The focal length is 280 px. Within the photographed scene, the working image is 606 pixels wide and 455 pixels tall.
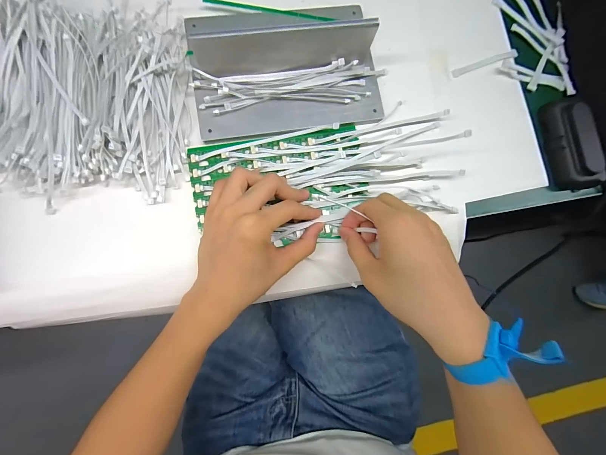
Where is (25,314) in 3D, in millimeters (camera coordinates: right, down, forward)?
(-284, 89, 282)

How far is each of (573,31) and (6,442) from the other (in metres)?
2.28

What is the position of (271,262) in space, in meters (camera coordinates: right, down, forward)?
(-0.028, 0.032, 0.250)

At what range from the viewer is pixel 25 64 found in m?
0.26

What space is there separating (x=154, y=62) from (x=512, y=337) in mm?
401

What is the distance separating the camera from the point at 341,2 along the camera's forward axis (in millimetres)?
322

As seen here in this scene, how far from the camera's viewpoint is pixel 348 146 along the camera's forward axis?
30.2 cm

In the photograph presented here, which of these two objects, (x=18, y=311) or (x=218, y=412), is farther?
(x=218, y=412)

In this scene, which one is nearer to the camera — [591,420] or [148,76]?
[148,76]

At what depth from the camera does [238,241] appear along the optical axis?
22.6 cm

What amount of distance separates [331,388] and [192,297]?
0.787 ft

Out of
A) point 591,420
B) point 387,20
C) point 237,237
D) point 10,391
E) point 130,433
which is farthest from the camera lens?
point 10,391

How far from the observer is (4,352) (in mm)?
1267

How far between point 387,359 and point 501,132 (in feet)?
1.04

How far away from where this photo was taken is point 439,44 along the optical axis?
0.33 m

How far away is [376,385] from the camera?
372 mm

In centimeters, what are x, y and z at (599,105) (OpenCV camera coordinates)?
(33.1, -13.7, 30.9)

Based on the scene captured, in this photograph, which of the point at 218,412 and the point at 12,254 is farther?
the point at 218,412

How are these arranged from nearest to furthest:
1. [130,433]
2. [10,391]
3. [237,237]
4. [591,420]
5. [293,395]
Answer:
[237,237]
[130,433]
[293,395]
[591,420]
[10,391]

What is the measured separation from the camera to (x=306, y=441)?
33.3 centimetres

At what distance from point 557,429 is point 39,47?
1868mm

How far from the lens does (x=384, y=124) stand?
1.017 feet

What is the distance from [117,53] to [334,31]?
8.81 inches
